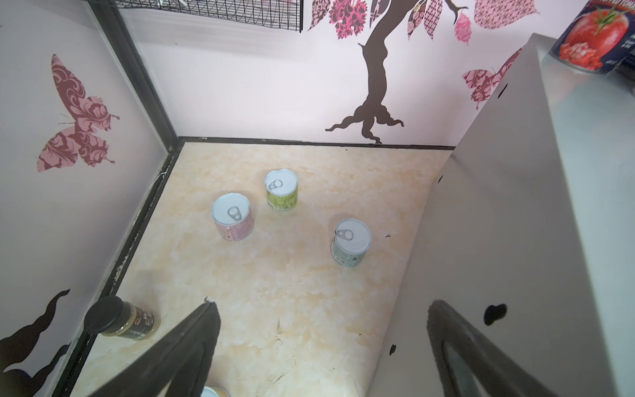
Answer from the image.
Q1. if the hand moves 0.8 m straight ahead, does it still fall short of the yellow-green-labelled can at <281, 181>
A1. nope

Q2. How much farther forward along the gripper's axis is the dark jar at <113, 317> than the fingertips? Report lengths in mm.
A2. 128 mm

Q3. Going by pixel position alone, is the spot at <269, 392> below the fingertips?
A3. yep

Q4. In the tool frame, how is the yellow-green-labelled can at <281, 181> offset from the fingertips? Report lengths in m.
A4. left 0.085 m, then down 0.123 m, then forward 0.399 m

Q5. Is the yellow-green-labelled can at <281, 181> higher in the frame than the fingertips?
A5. yep

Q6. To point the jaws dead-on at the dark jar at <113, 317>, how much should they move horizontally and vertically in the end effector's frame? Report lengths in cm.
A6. left 26.6 cm, then down 18.0 cm

